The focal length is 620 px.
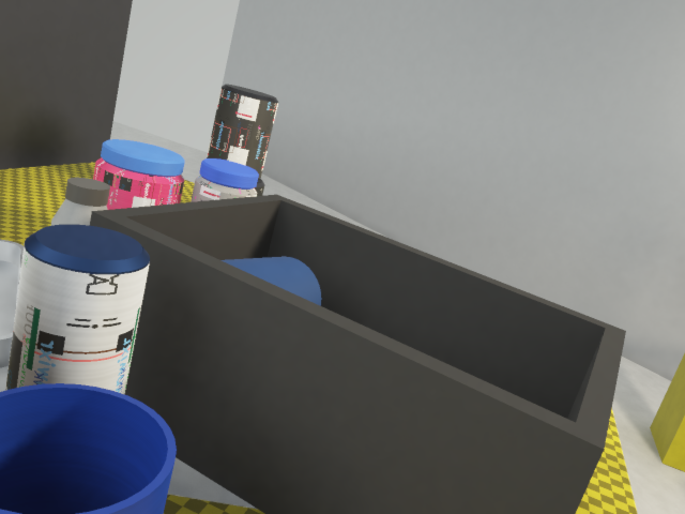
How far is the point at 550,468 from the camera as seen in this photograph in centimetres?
26.6

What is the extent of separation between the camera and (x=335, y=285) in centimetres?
51.6

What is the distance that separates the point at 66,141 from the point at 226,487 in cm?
78.7

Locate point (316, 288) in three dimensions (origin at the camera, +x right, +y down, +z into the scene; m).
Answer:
(-0.018, 0.022, 0.431)

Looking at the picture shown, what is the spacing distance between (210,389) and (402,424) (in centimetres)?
11.5

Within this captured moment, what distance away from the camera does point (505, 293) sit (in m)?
0.452

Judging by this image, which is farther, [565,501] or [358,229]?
[358,229]

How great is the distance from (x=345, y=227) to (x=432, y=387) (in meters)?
0.238

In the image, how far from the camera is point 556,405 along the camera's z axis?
44.7cm

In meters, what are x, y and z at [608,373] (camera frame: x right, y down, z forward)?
(0.147, 0.064, 0.341)

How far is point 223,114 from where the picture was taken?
2.551 feet

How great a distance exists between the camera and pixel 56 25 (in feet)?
2.887

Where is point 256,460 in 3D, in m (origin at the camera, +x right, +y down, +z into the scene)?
(-0.047, 0.111, 0.339)

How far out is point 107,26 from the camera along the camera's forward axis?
38.38 inches

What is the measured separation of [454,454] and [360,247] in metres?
0.240

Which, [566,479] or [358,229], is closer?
[566,479]

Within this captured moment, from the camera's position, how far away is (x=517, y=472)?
0.896 ft

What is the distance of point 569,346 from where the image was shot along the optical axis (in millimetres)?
437

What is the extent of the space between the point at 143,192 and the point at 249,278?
10.49 inches

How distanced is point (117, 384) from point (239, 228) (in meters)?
0.211
